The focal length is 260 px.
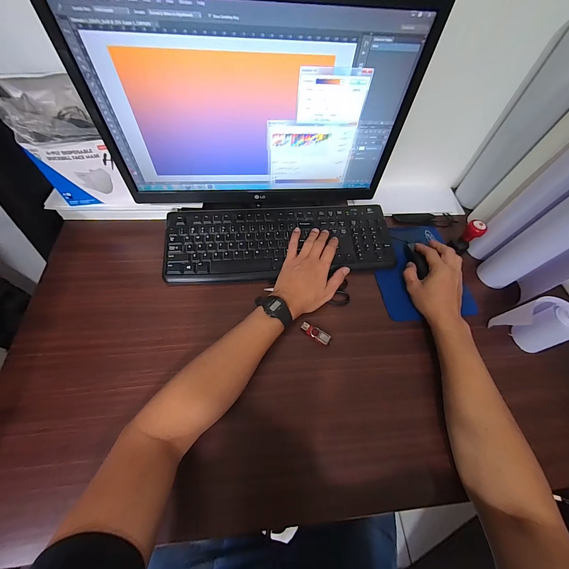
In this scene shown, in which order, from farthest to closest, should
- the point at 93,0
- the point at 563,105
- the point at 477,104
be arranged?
the point at 477,104 → the point at 563,105 → the point at 93,0

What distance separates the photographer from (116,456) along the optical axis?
262mm

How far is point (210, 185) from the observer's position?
1.462 ft

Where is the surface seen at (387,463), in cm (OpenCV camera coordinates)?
(14.4, 25.1, 36.1)

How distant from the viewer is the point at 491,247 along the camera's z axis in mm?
517

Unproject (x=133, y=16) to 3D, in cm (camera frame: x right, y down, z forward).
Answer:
(-15.8, -28.0, 26.9)

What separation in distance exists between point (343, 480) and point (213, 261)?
1.290 ft

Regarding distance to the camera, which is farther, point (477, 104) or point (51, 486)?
point (477, 104)

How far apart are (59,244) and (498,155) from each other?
2.936ft

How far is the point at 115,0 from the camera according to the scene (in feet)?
0.851

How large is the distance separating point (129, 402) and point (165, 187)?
1.132 ft

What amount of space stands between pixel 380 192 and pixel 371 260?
328 millimetres

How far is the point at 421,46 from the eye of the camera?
314 millimetres

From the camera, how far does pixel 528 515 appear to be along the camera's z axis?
0.919 feet

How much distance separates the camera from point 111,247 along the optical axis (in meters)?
0.515

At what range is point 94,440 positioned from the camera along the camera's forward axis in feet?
1.161

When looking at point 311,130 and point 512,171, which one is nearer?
point 311,130

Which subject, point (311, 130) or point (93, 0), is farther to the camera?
point (311, 130)

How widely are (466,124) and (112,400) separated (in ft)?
2.795

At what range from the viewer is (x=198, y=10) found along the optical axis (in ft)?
0.886

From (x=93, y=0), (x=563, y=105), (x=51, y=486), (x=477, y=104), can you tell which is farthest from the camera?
(x=477, y=104)

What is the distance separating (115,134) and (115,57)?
0.091 metres

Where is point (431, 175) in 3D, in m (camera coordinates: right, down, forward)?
(0.370, -0.275, 0.649)
